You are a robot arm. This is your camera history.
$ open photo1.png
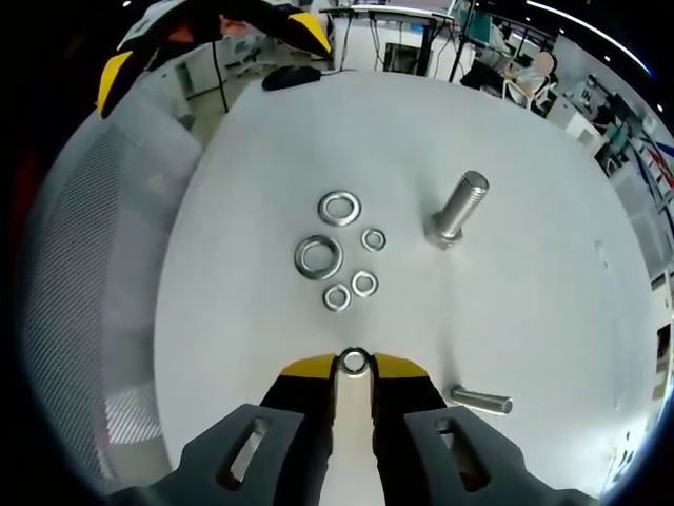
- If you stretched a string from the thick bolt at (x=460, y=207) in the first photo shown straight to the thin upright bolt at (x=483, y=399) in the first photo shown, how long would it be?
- 5 in
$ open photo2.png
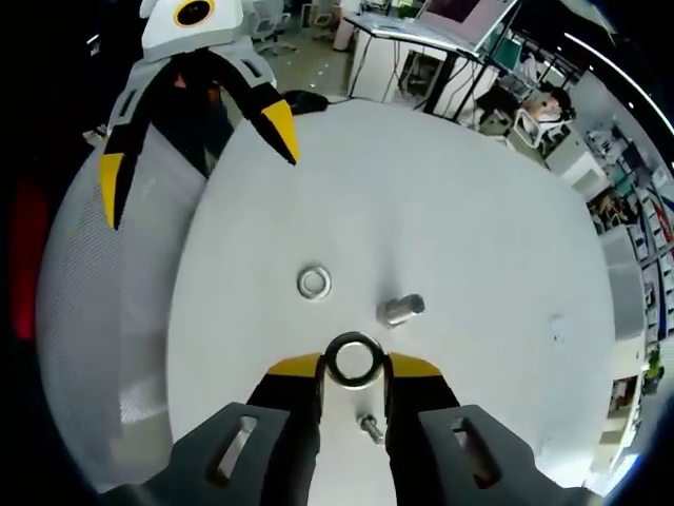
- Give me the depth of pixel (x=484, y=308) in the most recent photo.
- 10 in
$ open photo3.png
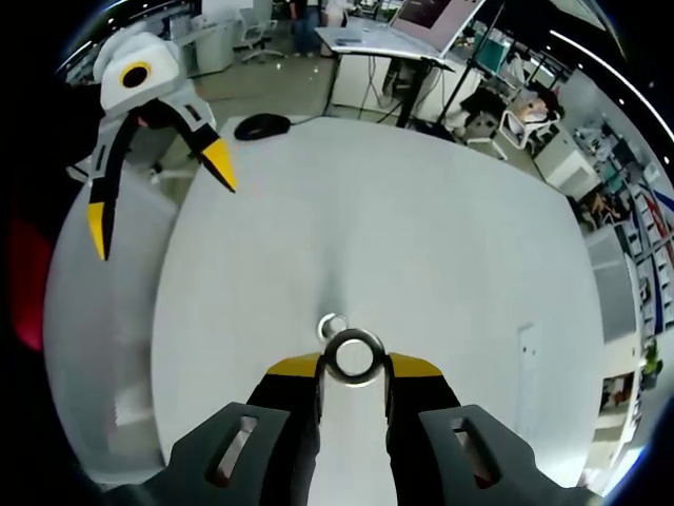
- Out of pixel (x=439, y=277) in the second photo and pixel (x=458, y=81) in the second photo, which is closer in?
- pixel (x=439, y=277) in the second photo
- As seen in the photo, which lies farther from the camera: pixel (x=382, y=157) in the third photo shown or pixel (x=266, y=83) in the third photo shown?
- pixel (x=266, y=83) in the third photo shown
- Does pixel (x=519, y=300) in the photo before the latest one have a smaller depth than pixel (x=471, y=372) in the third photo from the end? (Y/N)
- N
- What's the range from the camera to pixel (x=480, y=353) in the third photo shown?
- 10 in
